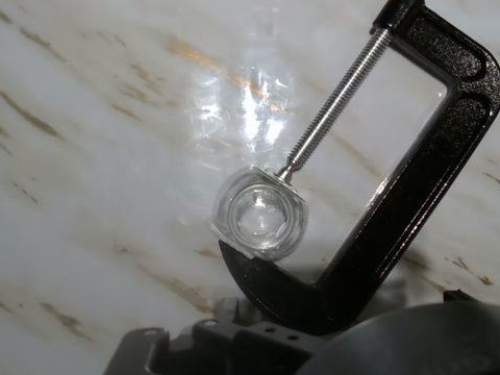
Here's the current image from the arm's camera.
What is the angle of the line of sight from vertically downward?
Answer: ~1°
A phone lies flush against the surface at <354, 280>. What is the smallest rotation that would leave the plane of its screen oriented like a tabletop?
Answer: ~1°
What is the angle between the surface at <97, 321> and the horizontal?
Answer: ~0°
